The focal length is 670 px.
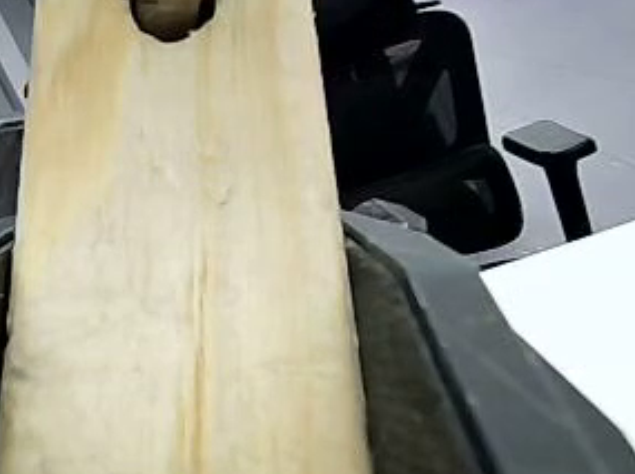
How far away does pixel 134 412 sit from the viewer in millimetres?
70

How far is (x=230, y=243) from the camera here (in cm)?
7.8

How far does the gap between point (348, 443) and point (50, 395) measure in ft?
0.105

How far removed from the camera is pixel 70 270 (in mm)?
76

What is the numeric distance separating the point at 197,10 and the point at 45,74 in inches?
0.86

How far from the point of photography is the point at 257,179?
81 millimetres

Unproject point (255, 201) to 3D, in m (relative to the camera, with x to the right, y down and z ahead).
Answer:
(-0.007, -0.004, 0.080)

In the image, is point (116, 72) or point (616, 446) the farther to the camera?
point (116, 72)

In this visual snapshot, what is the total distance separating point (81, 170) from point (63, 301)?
17 mm

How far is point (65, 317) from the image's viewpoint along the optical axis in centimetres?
7.4

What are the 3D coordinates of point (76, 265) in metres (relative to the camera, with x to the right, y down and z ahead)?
(-0.028, 0.004, 0.076)

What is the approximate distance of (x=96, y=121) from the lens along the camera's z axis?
0.082 meters

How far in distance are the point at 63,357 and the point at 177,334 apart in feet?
0.042

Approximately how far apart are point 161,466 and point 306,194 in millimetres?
34

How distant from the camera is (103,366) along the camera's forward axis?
72 mm

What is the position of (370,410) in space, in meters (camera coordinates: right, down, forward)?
(0.005, 0.018, 0.075)

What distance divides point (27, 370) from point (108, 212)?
20 mm

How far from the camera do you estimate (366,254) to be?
0.267 ft

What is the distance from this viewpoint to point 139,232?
78 millimetres
